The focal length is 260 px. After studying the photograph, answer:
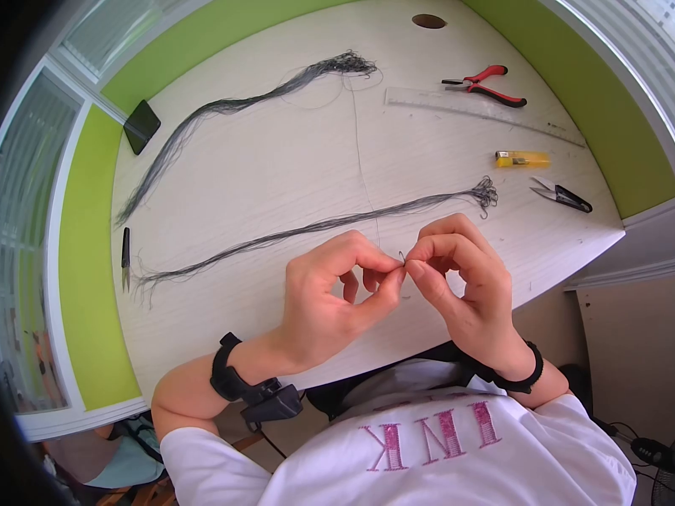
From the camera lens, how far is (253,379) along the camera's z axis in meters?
0.205

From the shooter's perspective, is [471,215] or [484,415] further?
[471,215]

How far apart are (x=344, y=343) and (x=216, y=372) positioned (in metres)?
0.130

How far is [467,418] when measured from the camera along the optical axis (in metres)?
0.185

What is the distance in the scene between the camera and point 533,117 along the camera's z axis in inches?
9.55

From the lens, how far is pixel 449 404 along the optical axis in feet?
0.700

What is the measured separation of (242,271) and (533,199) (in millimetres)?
345

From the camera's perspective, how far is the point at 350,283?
0.725 ft

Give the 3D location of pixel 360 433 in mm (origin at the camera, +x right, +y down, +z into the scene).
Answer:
(16, 178, 211)

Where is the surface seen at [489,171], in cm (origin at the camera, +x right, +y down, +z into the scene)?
(16.9, -9.3, 24.7)

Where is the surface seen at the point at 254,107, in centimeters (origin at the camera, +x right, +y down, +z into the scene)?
(-12.6, -20.4, 31.5)

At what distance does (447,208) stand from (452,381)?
0.261 meters

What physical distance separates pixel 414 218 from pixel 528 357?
7.54 inches

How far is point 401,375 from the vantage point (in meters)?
0.359

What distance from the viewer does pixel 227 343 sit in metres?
0.240

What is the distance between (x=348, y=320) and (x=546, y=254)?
23.4cm

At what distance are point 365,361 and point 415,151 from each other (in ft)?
0.768

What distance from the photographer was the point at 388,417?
225 millimetres

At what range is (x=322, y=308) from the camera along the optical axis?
0.171 meters
